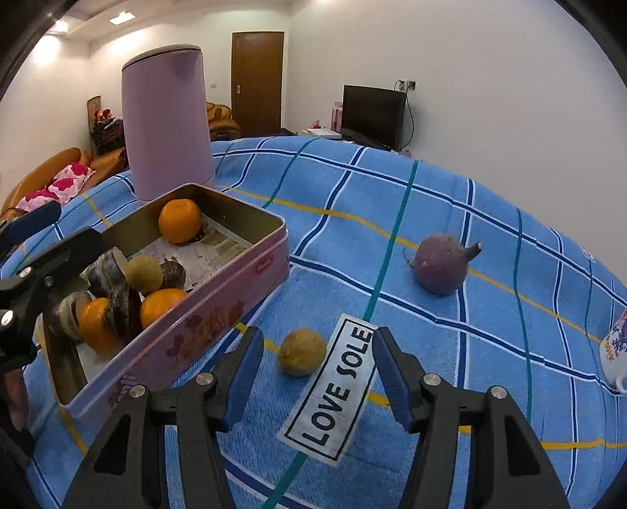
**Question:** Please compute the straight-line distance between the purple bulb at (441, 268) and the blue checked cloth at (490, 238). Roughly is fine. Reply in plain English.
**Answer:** The straight-line distance between the purple bulb at (441, 268) and the blue checked cloth at (490, 238) is 12cm.

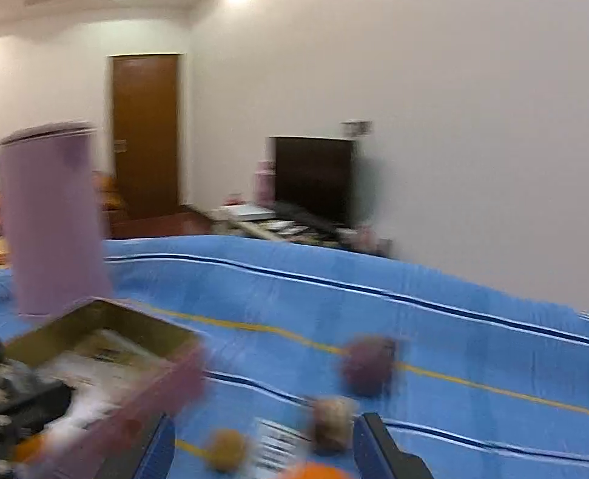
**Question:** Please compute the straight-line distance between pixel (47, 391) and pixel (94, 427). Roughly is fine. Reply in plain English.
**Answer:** The straight-line distance between pixel (47, 391) and pixel (94, 427) is 6cm.

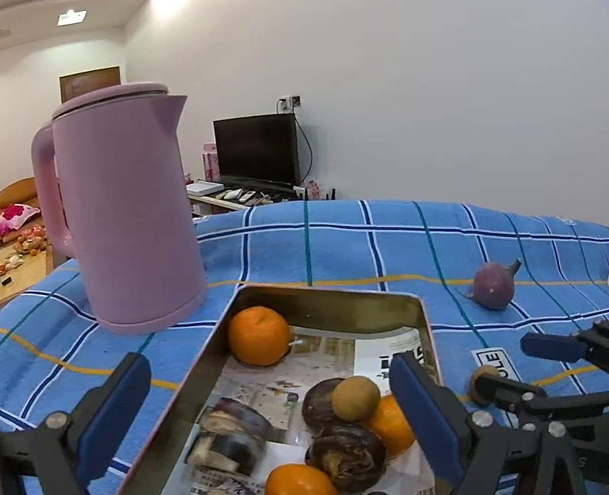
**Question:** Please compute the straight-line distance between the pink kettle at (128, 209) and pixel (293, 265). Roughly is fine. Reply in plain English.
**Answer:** The straight-line distance between the pink kettle at (128, 209) and pixel (293, 265) is 19cm.

